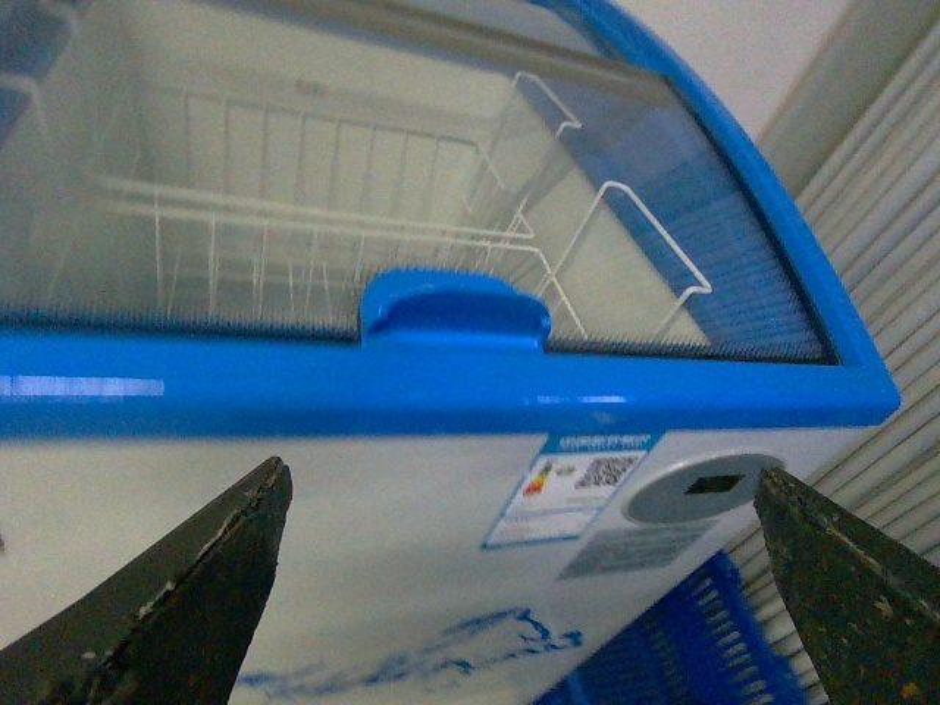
- claw tip to the oval display distance: 0.265m
- fingertip-to-blue handle lateral offset: 0.013m left
- jaw tips to the blue handle forward along the approach axis: 0.135m
